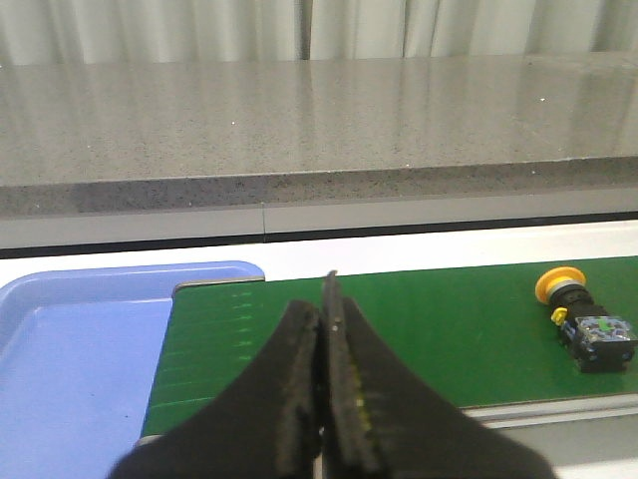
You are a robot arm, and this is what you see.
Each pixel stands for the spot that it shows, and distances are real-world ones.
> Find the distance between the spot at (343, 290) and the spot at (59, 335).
about 0.273 m
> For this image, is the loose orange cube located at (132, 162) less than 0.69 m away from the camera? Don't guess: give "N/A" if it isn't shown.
N/A
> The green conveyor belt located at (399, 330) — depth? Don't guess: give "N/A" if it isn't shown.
about 0.372 m
